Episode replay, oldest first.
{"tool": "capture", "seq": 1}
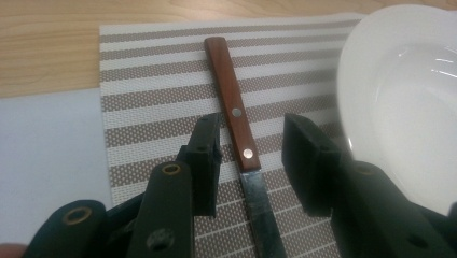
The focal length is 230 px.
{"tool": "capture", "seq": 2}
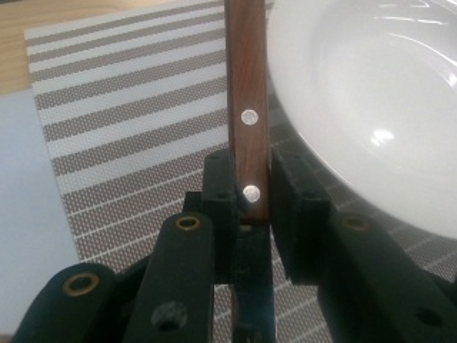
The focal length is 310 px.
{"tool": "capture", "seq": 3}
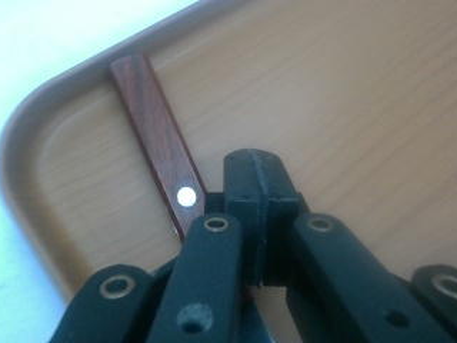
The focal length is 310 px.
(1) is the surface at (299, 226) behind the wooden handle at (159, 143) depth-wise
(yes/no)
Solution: no
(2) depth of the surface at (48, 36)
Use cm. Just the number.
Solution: 13.5
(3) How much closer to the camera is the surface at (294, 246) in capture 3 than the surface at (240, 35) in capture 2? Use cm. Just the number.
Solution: 3.3
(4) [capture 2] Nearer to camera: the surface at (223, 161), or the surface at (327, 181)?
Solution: surface at (223, 161)
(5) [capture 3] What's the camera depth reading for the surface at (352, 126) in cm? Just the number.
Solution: 13.2
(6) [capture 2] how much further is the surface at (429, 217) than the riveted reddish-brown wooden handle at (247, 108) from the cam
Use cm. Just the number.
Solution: 5.7
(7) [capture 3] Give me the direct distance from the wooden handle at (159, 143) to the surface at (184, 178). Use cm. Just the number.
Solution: 1.4
